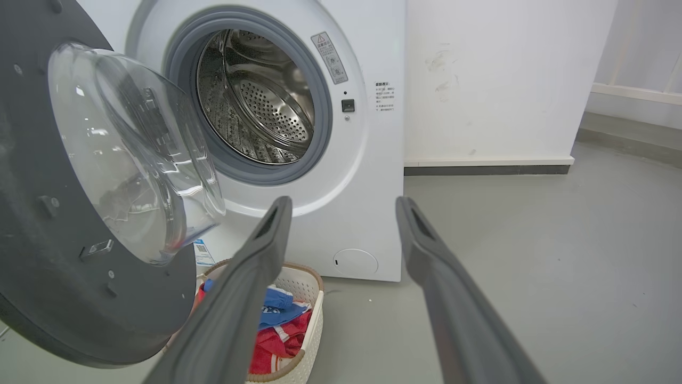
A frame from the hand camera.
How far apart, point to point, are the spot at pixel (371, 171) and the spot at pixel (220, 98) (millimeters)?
My estimate is 621 mm.
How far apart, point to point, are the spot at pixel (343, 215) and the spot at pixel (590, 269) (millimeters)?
My estimate is 679 mm.
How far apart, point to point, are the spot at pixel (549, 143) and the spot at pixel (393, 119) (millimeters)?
My estimate is 910 mm.
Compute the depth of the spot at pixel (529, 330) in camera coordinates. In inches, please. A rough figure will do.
Approximately 22 in.
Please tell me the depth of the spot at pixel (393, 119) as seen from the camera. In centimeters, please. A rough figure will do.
It's about 44 cm away.
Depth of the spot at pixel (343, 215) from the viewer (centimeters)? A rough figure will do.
Somewhere near 58 cm.
